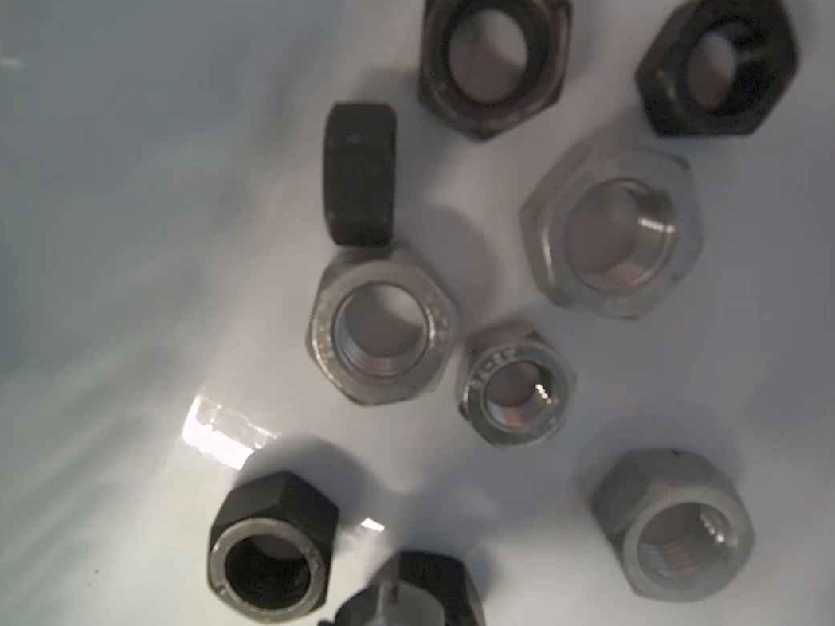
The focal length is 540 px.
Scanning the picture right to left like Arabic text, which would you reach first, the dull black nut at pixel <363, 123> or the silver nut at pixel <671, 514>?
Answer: the silver nut
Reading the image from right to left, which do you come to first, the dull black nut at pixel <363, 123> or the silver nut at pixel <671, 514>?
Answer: the silver nut
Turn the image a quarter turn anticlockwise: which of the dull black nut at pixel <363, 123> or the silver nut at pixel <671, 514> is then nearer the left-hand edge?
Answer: the dull black nut
